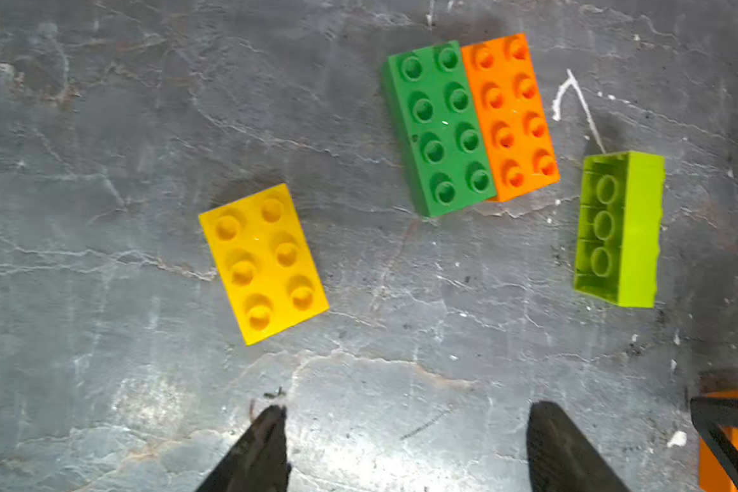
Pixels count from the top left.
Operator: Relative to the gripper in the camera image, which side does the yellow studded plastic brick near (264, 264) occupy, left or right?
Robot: Left
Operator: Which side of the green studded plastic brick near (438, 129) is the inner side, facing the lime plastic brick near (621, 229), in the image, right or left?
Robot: Right
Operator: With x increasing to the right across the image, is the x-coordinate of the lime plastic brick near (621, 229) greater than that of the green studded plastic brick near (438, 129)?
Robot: Yes
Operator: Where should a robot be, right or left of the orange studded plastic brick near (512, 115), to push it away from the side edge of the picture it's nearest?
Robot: Right
